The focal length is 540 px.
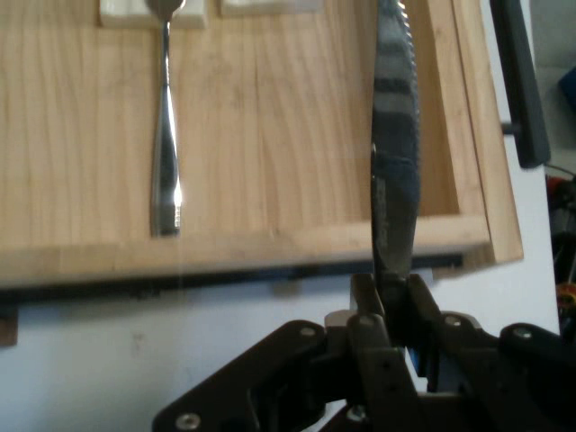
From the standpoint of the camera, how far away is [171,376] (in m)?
0.362

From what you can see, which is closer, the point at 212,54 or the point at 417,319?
the point at 417,319

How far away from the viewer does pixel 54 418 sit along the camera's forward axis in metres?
0.351

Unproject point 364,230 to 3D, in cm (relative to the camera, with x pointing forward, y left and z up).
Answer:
(29.8, -4.2, -0.9)

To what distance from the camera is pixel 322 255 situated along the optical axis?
11.61 inches

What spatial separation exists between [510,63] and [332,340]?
0.346 m

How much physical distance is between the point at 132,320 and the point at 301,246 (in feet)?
0.483

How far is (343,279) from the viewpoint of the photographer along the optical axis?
0.387 m

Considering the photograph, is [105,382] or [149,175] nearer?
[105,382]

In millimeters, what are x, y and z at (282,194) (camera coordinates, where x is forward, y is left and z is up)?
(393, 5, 15)

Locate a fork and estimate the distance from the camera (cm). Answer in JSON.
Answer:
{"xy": [165, 153], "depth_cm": 39.1}

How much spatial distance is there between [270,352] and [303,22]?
355mm

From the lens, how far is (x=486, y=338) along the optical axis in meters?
0.132

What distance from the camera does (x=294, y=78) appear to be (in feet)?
1.367

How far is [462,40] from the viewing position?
329 mm

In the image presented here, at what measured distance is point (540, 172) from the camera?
1.396ft

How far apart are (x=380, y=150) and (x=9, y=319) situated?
30.0cm

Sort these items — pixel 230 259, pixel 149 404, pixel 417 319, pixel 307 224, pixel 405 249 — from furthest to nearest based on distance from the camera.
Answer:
1. pixel 307 224
2. pixel 149 404
3. pixel 230 259
4. pixel 405 249
5. pixel 417 319
